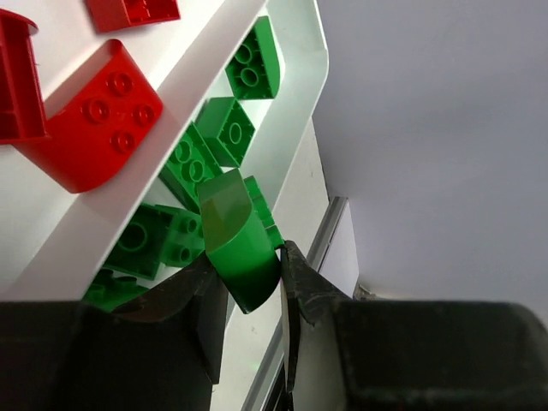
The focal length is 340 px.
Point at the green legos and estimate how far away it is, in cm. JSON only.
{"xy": [193, 158], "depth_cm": 19.7}
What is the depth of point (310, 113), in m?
0.27
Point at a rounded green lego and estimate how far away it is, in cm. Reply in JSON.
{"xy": [238, 248], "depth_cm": 10.9}
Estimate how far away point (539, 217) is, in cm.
42.9
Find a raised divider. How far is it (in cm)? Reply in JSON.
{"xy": [150, 145], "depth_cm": 14.7}
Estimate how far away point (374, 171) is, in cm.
48.0
